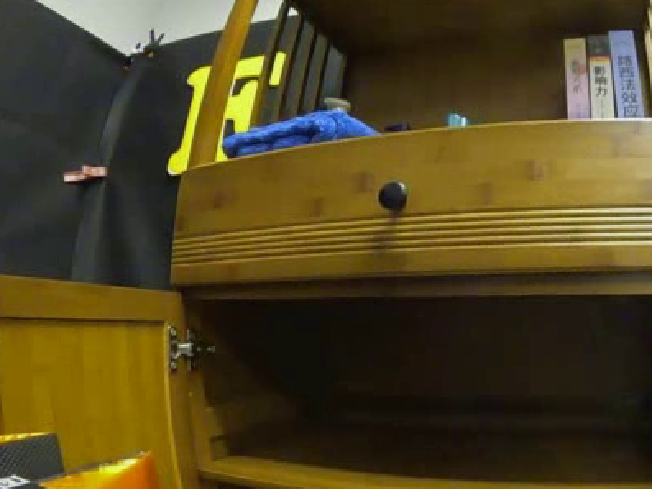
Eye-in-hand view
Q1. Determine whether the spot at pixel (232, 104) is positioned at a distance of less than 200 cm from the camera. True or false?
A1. true

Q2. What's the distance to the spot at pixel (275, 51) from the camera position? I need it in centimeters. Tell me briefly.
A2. The distance between the lens and the spot at pixel (275, 51) is 78.9 cm.

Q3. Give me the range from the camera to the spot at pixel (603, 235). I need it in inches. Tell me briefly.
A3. The depth of the spot at pixel (603, 235) is 15.0 in.

